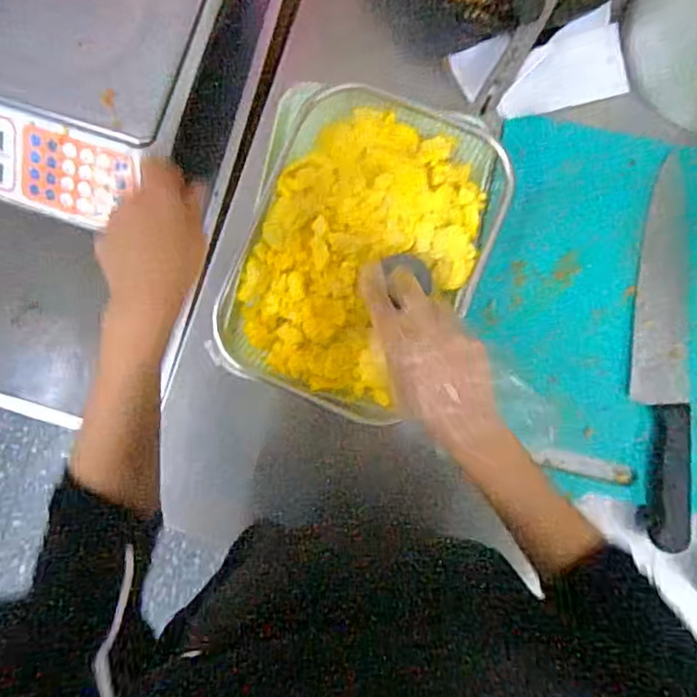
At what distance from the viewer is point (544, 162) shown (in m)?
0.588

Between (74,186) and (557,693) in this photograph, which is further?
(74,186)

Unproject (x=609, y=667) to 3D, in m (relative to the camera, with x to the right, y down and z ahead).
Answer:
(0.161, 0.197, 0.404)

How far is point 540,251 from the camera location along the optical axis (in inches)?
23.39

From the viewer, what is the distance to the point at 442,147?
0.558 meters

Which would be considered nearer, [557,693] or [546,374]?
[557,693]

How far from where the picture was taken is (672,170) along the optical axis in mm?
581

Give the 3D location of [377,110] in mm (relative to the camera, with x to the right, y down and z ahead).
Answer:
(27, -231, 556)

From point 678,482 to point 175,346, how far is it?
0.493 meters

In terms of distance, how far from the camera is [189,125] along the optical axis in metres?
0.547

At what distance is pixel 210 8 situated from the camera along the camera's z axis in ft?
1.748

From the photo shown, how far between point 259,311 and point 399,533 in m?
0.242

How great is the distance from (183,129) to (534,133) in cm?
34.7

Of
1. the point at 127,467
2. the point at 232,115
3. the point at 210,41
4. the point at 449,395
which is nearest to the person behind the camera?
the point at 127,467

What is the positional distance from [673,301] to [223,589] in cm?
48.4

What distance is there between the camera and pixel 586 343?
0.594 metres

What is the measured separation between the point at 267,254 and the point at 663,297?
38.3cm

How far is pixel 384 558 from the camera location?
45.0 cm

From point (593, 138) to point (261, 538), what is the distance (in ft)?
1.586

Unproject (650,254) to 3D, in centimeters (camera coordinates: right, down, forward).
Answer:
(29.1, -9.3, 59.1)

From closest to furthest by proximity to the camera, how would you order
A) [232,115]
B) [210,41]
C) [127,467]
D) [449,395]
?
[127,467]
[449,395]
[210,41]
[232,115]

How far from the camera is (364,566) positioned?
44.5 centimetres

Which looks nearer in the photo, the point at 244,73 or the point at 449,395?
the point at 449,395
